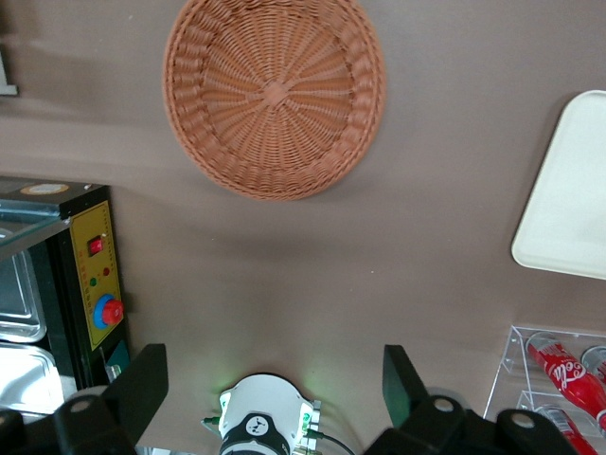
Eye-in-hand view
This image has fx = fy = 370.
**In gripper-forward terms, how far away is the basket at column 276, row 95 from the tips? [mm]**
About 399 millimetres.

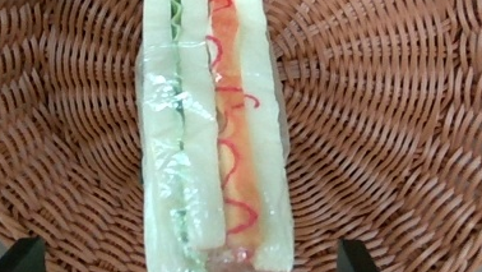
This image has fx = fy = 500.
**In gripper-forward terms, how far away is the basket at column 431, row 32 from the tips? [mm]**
About 100 millimetres.

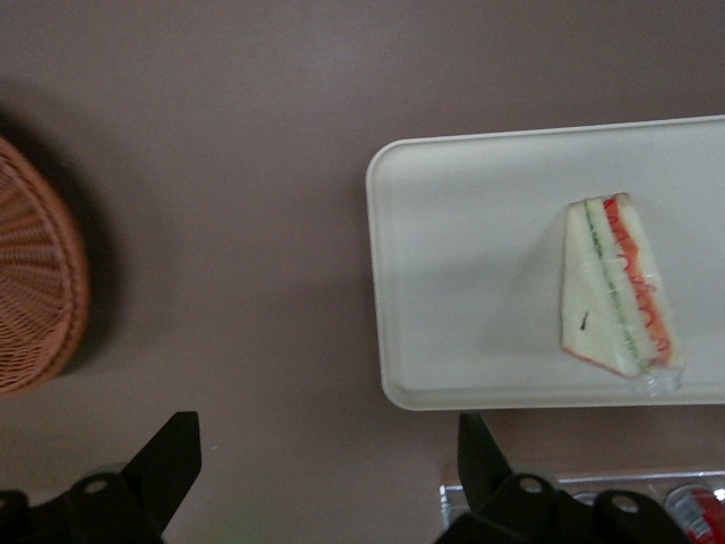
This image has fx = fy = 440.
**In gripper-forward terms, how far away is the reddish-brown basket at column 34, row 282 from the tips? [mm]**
About 274 millimetres.

